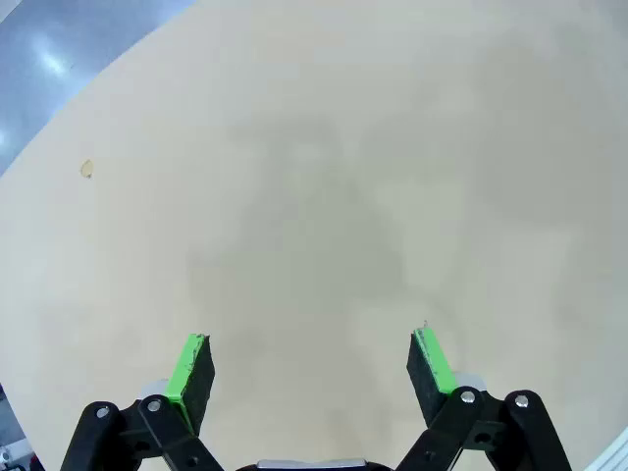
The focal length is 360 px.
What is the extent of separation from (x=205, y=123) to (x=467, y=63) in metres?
0.235

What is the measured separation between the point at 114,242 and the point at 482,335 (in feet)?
1.017

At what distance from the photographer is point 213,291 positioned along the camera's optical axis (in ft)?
0.867

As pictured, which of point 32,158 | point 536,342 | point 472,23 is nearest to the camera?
point 536,342

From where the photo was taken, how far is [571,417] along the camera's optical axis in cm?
22.0

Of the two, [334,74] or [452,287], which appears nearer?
[452,287]

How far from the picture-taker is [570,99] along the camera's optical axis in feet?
0.829

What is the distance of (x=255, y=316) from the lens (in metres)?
0.259

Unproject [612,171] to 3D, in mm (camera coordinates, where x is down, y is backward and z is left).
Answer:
(-65, -241, -276)

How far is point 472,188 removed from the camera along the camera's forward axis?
0.253 m

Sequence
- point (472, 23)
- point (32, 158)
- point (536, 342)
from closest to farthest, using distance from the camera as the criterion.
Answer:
point (536, 342) < point (472, 23) < point (32, 158)

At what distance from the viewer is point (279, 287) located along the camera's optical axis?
259 millimetres

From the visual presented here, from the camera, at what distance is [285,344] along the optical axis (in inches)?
10.00

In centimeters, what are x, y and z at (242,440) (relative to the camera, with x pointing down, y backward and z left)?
(15.7, -24.8, 5.6)

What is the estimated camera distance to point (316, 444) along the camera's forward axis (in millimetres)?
242

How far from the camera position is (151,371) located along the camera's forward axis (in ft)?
0.858

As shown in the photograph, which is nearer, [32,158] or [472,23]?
[472,23]

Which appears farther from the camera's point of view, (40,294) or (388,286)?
(40,294)

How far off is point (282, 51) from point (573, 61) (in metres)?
0.291

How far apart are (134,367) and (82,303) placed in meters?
0.079

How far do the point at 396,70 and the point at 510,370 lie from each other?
0.260m

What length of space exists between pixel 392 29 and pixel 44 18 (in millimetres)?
2445

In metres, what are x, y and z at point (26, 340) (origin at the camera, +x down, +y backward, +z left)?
(0.106, -0.280, 0.304)
